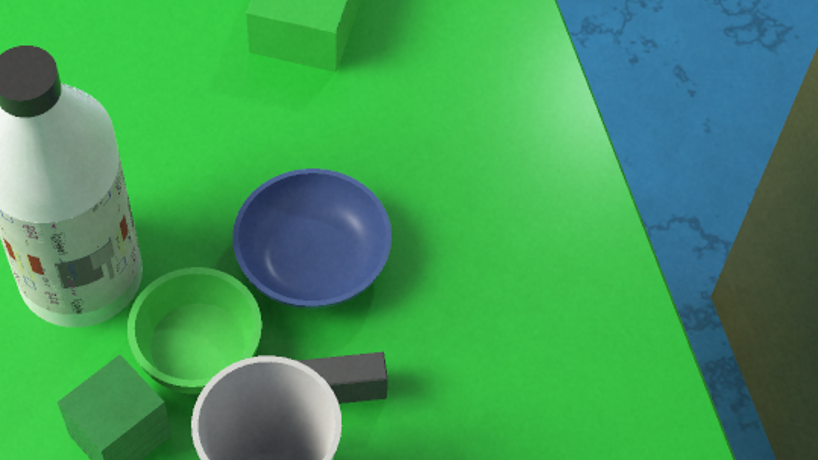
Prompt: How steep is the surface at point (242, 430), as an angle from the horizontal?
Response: 83 deg

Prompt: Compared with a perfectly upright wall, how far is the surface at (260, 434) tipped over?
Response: 7 deg

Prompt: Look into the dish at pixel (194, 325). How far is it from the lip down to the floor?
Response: 2.1 cm

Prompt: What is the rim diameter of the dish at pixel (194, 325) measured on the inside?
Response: 6.1 cm

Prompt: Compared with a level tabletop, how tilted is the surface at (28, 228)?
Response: 90 deg

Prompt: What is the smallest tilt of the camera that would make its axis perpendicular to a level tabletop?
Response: 31 deg

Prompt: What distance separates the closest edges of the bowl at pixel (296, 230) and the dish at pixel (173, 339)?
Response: 0.5 cm

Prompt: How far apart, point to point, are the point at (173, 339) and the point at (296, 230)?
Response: 9.2 cm

